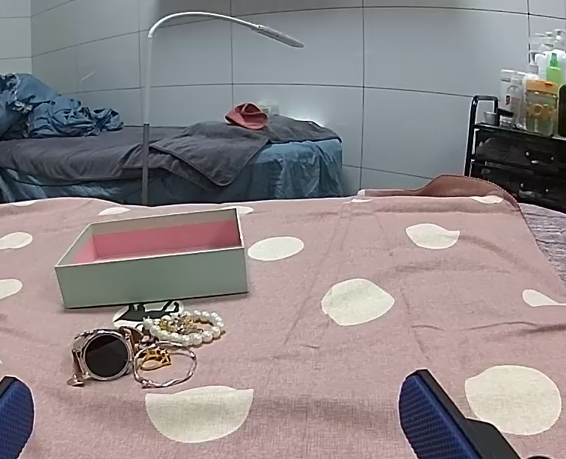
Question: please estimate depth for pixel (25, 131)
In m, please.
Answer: approximately 1.924 m

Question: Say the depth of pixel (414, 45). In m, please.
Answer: approximately 1.450 m

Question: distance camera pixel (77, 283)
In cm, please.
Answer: approximately 43.3 cm

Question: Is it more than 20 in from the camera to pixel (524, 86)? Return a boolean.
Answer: true

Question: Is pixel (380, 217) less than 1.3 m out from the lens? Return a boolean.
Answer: true

